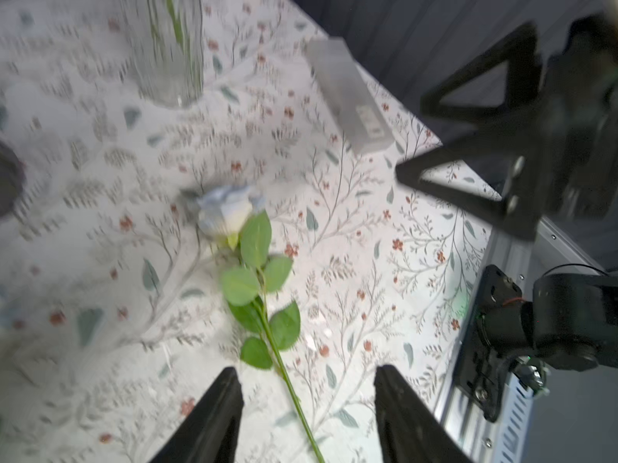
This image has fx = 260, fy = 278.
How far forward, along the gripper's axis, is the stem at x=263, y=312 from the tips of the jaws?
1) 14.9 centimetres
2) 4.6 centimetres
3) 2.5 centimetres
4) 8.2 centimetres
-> 1)
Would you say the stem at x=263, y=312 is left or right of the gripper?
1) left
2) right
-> 1)
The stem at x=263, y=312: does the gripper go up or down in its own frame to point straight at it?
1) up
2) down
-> 2)
